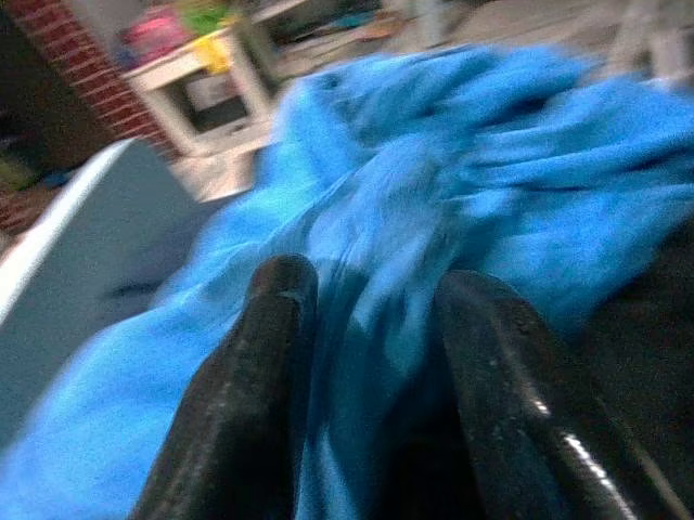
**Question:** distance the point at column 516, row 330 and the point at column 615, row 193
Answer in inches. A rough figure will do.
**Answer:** It comes to 5 in.

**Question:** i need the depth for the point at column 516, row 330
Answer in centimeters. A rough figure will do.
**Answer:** 7 cm from the camera.

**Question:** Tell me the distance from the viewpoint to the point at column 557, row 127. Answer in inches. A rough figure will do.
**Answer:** Somewhere near 8 in.

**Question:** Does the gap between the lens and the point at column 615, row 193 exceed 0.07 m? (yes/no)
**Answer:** Yes

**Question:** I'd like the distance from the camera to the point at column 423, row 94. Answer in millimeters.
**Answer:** It's roughly 220 mm from the lens.

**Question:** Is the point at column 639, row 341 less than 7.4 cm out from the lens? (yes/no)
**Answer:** No

